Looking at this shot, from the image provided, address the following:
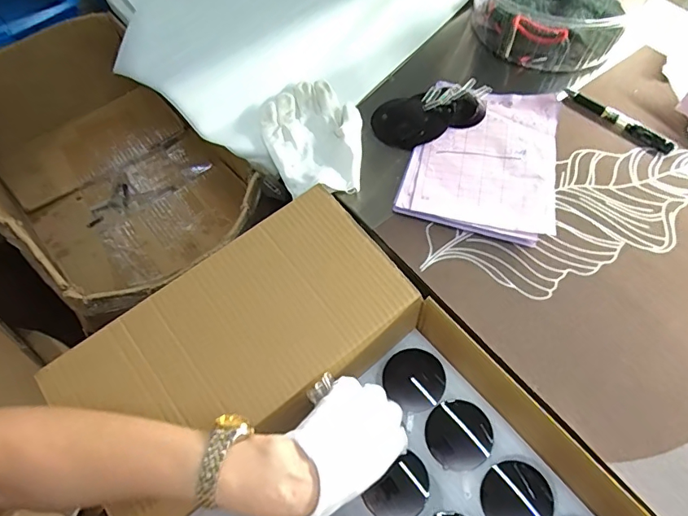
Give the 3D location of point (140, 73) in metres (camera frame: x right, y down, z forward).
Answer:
(-0.243, -0.220, 0.561)

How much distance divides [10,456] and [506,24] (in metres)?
0.69

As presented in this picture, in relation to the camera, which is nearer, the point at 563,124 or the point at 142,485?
the point at 142,485

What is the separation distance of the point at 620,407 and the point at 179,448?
0.36 m

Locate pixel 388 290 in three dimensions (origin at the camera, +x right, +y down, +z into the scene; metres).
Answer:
(0.042, 0.031, 0.444)

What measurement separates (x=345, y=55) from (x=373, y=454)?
0.50 meters

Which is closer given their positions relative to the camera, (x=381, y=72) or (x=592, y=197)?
(x=592, y=197)

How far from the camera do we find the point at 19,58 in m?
0.70

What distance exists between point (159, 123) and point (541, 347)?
662 mm

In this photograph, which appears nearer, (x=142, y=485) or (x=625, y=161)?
(x=142, y=485)

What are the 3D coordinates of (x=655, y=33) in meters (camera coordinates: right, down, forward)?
(0.401, -0.289, 0.606)

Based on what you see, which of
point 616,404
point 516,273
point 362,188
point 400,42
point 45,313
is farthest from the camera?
point 45,313

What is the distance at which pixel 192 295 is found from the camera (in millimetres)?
441

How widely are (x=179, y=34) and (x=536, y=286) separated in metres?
0.51

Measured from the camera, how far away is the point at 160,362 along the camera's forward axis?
1.383ft

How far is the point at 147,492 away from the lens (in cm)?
32.0

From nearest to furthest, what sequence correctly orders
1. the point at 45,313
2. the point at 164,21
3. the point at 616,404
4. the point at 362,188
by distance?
the point at 616,404 < the point at 362,188 < the point at 164,21 < the point at 45,313

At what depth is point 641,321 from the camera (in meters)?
0.44

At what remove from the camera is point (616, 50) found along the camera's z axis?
63.2 centimetres

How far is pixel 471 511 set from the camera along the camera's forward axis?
17.08 inches

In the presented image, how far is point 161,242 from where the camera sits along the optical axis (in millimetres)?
644

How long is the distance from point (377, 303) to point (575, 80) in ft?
1.49

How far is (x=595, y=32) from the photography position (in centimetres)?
59.3
